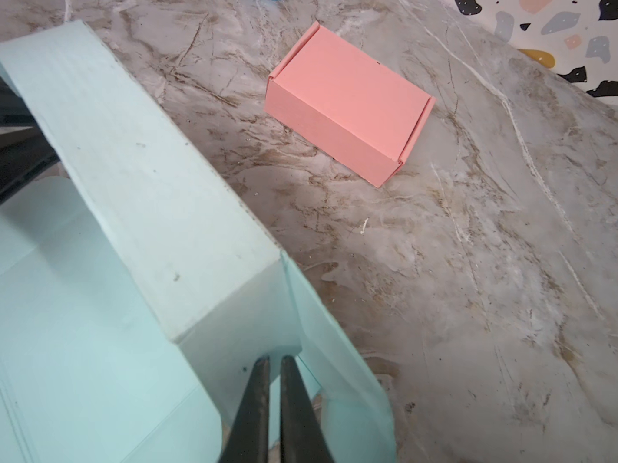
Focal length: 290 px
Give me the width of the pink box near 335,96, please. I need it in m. 0.152 meters
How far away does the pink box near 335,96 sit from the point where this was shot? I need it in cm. 29.1 centimeters
